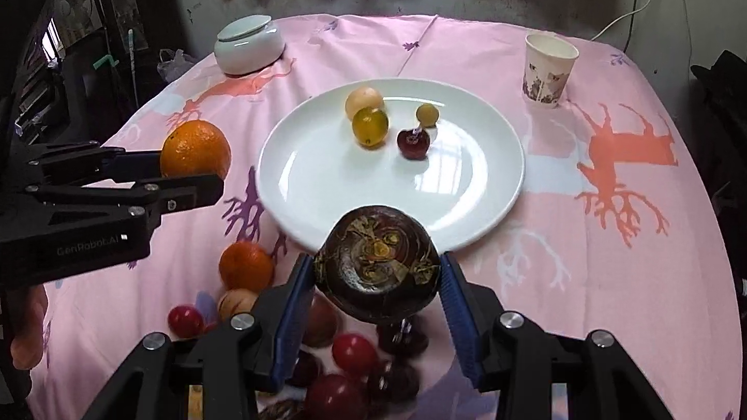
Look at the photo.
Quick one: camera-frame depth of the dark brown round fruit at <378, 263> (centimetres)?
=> 10.7 centimetres.
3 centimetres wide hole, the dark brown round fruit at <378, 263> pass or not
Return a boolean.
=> False
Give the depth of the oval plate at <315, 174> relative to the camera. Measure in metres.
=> 0.316 metres.
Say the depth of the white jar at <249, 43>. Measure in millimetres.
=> 490 millimetres.
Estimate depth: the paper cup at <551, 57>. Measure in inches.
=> 12.3 inches.
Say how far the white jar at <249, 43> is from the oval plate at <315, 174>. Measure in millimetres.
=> 334 millimetres.
